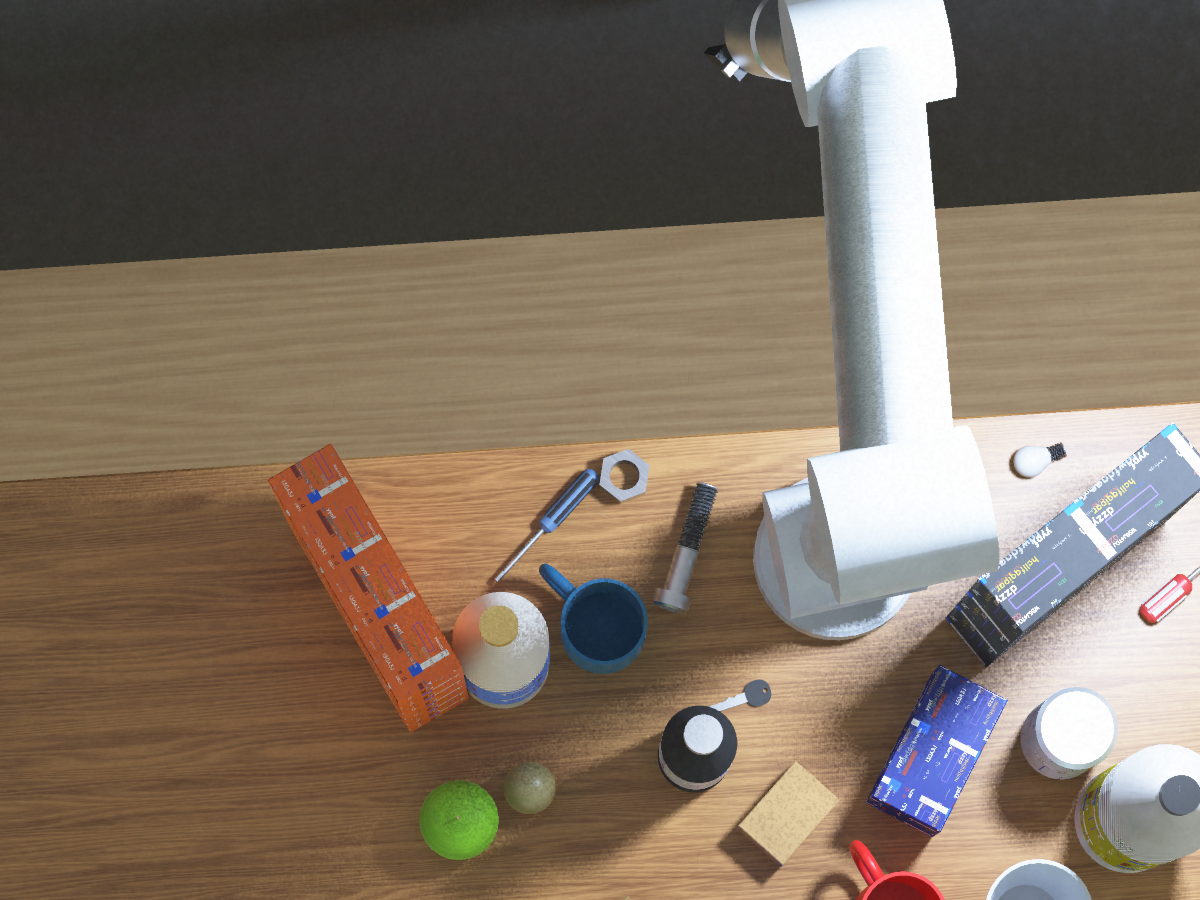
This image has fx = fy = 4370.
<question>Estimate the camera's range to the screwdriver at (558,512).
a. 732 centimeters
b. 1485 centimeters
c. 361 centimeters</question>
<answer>c</answer>
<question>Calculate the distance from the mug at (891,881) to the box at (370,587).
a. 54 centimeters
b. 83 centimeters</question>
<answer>a</answer>
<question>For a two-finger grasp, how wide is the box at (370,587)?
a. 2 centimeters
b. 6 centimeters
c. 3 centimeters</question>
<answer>b</answer>
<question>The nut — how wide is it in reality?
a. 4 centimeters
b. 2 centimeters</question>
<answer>a</answer>
